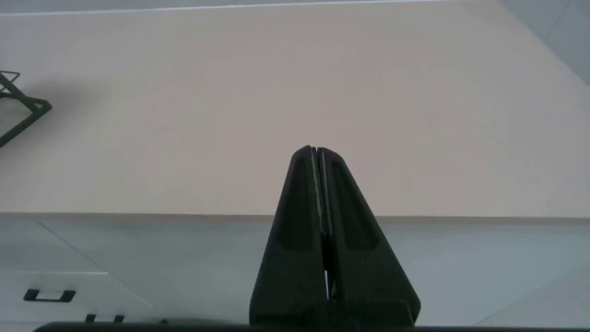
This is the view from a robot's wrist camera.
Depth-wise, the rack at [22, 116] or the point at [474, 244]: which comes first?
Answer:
Pretty sure it's the point at [474, 244].
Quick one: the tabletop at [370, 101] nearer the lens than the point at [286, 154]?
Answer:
no
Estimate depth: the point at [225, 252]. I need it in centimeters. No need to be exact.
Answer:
Maybe 46 cm.
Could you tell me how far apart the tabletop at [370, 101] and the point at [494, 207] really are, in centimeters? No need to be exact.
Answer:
Somewhere around 23 cm.
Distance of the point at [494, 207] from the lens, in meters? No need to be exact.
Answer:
Somewhere near 0.34 m.
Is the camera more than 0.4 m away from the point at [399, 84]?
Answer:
yes
